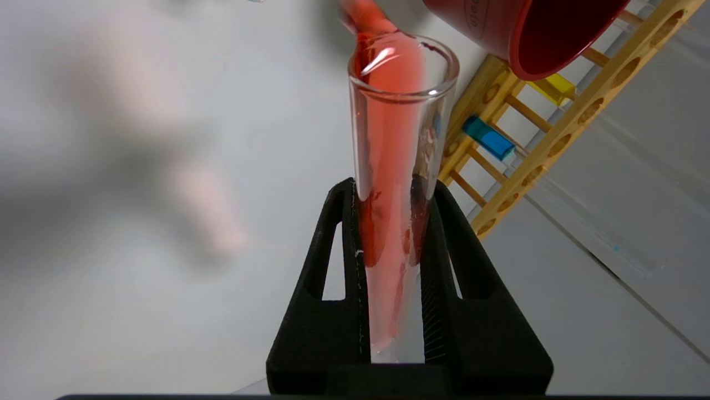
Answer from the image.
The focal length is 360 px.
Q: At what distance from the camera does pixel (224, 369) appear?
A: 46.9 cm
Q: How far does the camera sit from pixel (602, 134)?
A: 42.0 cm
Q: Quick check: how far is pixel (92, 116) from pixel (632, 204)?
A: 49.4 cm
